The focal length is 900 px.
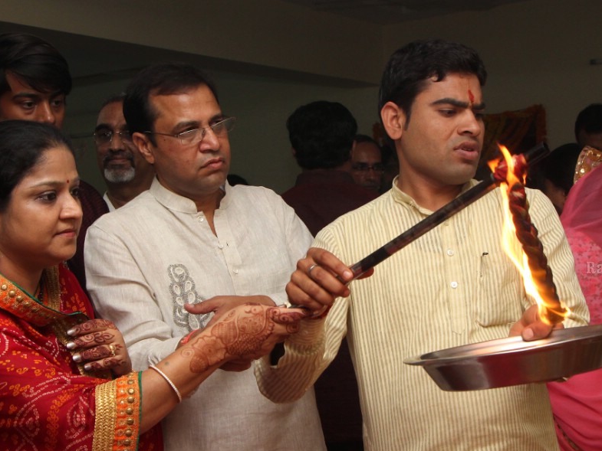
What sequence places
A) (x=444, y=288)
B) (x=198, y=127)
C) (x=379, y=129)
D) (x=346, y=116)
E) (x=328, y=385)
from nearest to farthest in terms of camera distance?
(x=444, y=288) < (x=198, y=127) < (x=328, y=385) < (x=346, y=116) < (x=379, y=129)

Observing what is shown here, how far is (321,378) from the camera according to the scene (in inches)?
112

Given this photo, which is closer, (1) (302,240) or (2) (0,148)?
(2) (0,148)

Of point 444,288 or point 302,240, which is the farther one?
point 302,240

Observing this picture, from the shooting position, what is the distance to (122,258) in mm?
2155

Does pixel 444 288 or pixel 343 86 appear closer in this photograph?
pixel 444 288

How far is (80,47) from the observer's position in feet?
22.6

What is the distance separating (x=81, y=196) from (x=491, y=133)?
625 cm

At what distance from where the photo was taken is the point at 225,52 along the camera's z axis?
24.5ft

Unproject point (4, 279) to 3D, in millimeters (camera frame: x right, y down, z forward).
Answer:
(-641, 116, 1965)

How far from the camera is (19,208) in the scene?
2001 millimetres

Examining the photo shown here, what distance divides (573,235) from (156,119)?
1438mm

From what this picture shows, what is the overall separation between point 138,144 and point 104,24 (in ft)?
14.7

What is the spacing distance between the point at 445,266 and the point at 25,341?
920 mm

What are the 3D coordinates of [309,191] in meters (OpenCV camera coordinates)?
(0.03, -0.12, 3.27)

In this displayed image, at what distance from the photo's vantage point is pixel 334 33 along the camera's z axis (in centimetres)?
867

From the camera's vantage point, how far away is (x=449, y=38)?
8.71 meters

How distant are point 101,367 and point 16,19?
174 inches

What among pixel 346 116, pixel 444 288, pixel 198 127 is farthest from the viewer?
pixel 346 116

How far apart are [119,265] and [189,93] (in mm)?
493

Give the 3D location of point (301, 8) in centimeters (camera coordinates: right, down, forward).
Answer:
(0, -197, 826)

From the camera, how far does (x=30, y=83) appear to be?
2.63 metres

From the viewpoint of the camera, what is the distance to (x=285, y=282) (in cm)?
233
